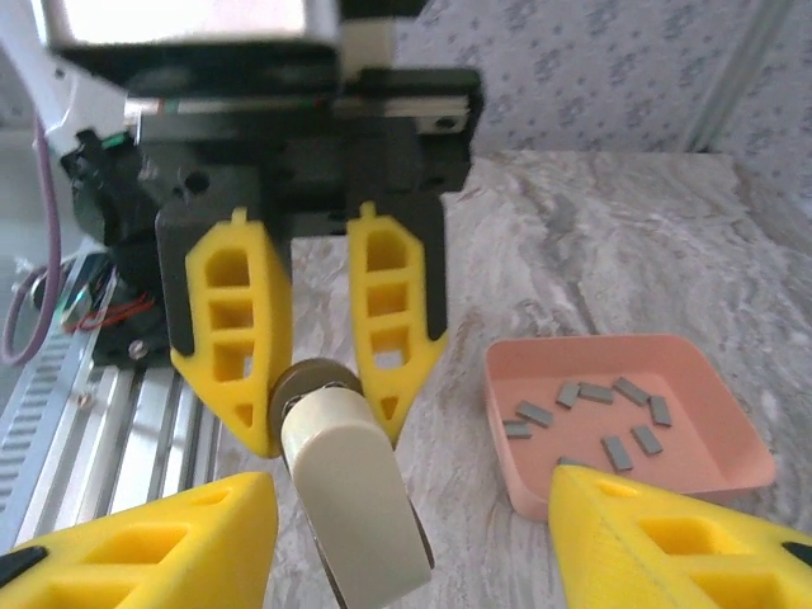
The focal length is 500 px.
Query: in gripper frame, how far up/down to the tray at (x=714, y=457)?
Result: The gripper should go 18.9cm down.
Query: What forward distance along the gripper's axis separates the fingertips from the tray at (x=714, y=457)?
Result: The tray: 21.5cm.
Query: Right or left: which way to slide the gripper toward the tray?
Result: Pretty sure it's right.
